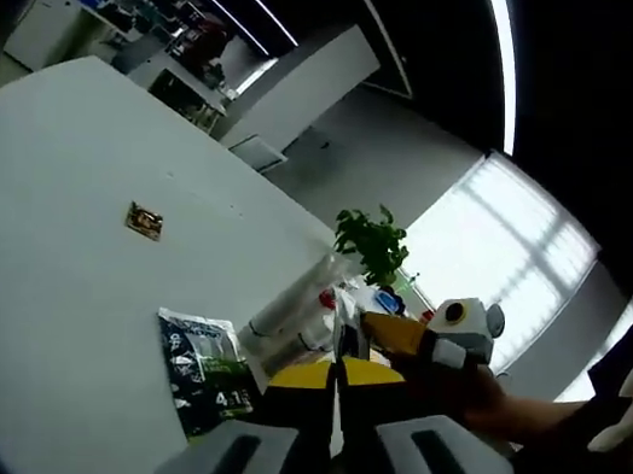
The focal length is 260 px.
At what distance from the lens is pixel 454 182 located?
8.195 feet

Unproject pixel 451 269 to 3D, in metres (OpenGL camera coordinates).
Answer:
(1.334, -0.320, -2.265)

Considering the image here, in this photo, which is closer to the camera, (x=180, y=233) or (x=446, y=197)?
(x=180, y=233)

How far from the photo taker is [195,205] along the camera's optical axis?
510mm

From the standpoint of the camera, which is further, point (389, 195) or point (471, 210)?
point (389, 195)

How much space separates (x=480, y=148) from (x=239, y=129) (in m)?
2.829

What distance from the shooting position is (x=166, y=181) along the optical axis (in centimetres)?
46.9

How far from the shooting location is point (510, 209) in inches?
82.11

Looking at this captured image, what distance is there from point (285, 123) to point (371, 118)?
1320 mm

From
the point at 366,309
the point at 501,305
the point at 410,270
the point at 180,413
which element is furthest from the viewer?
the point at 410,270

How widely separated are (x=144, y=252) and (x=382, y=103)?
3.931m

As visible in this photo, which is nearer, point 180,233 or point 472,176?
point 180,233

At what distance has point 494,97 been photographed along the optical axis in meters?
1.907

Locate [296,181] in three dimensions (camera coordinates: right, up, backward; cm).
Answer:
(-28.7, 79.4, -358.0)

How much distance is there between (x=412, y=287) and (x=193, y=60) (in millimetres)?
4063

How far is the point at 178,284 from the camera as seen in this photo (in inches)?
12.33

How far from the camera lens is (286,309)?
0.312 meters

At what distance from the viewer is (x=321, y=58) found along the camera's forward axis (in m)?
2.410

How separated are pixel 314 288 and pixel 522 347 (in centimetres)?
248.7

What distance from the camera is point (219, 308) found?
349mm

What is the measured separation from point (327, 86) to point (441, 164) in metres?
1.658

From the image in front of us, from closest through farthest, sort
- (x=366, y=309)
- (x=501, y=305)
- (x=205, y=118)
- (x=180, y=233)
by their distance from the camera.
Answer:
(x=180, y=233), (x=366, y=309), (x=501, y=305), (x=205, y=118)

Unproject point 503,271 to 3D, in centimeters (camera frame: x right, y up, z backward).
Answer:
(179.6, -33.1, -196.1)
